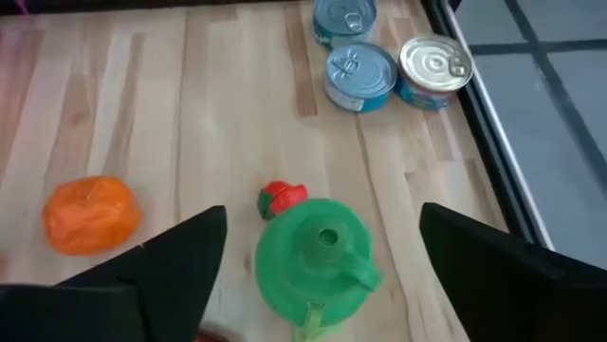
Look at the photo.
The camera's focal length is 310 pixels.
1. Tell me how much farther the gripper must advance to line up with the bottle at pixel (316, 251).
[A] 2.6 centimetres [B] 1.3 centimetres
[B] 1.3 centimetres
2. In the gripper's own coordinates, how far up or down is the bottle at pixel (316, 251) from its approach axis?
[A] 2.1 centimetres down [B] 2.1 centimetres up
[A] 2.1 centimetres down
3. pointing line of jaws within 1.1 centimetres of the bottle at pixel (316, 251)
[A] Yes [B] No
[B] No
